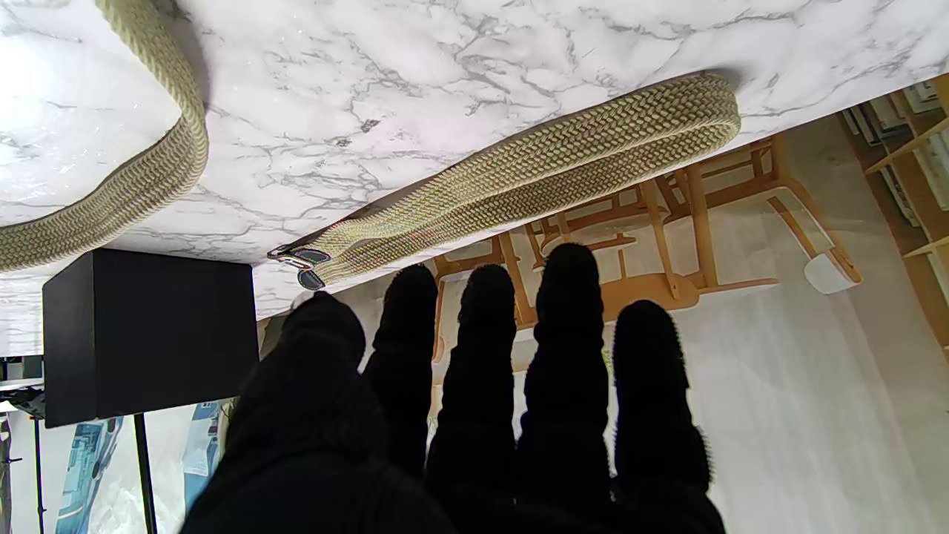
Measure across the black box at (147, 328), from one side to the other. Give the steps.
Actual size: about 14.3 cm
Edge pixels: (143, 253), (153, 409)
Size in the image = sqrt((153 - 143)^2 + (409 - 253)^2) = 156 px
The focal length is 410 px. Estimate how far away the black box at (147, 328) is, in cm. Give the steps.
Depth = focal length * actual size / size in the image = 410 * 14.3 / 156 = 37.6 cm
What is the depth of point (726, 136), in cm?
27.6
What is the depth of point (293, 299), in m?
0.669
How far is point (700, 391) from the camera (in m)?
0.522
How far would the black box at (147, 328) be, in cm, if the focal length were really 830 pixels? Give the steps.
Depth = focal length * actual size / size in the image = 830 * 14.3 / 156 = 76.1 cm
